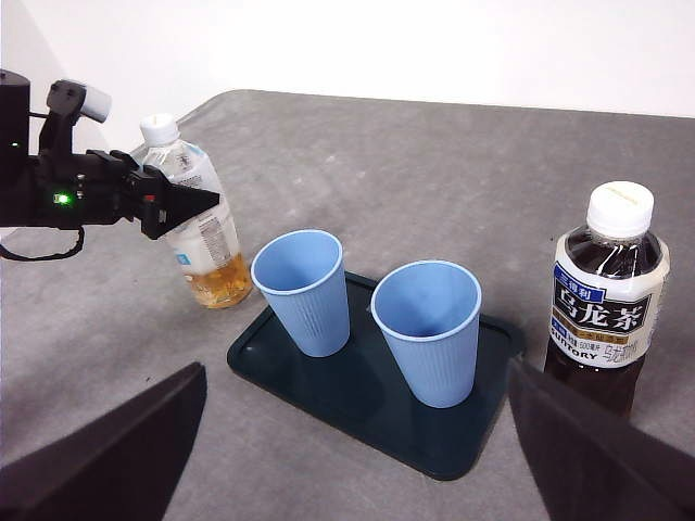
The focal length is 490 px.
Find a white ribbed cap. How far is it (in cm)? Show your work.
Pixel: (621, 205)
Edges: (620, 181), (620, 238)
Size in the image = 238 − 181 = 57 px
Actual size ≈ 3.2 cm
Distance = focal length × actual size / size in the image = 490 × 3.2 / 57 = 27.5 cm
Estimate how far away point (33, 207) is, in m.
0.383
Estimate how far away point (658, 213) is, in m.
0.531
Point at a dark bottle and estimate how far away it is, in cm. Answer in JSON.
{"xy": [611, 265], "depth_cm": 26.7}
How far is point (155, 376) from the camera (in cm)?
51.1
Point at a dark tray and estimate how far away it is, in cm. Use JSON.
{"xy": [353, 390], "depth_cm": 44.6}
